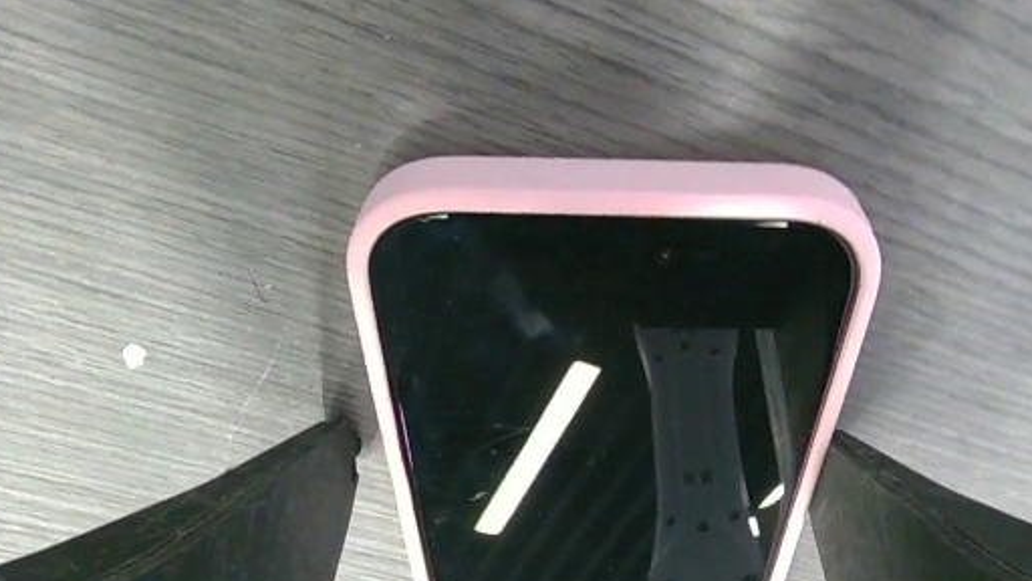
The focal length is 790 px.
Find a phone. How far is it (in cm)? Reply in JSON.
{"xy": [611, 347], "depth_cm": 11.9}
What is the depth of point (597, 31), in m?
0.099
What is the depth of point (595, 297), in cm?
11.3
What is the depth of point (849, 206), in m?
0.106
